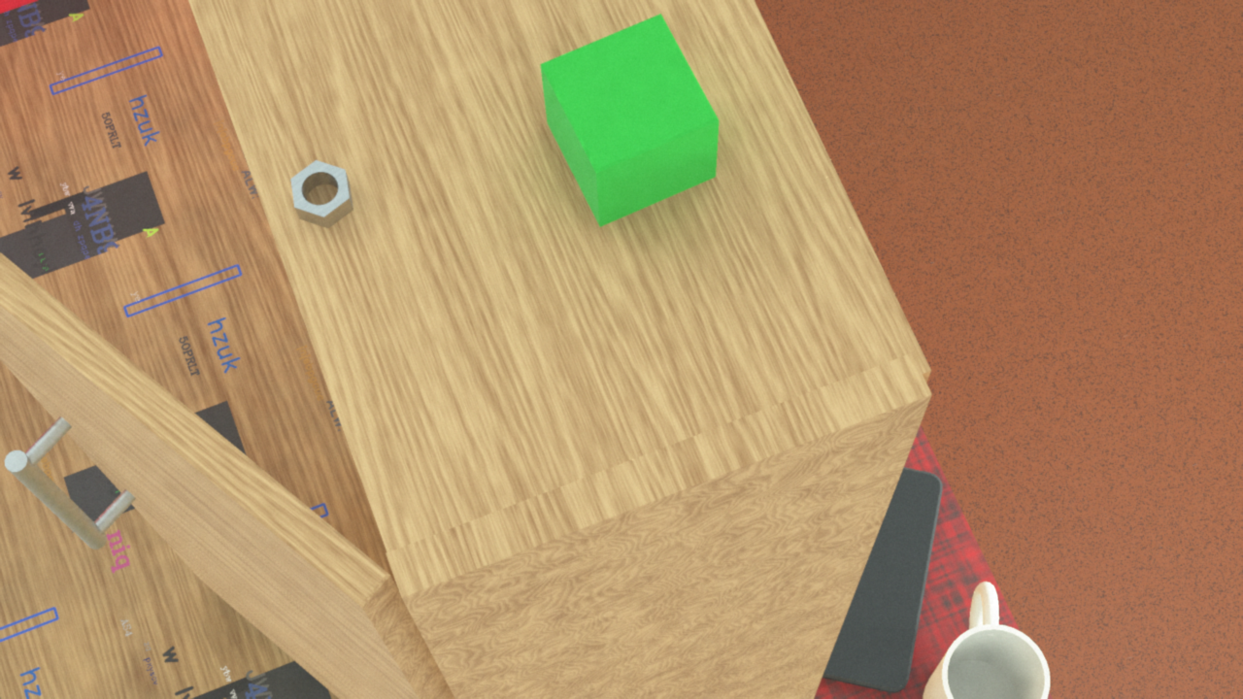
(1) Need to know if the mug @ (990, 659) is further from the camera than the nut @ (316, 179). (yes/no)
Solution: Yes
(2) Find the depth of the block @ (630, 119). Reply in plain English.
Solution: It's about 65.3cm away.
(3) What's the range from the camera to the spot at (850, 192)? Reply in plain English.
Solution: The spot at (850, 192) sits about 238.7cm away.
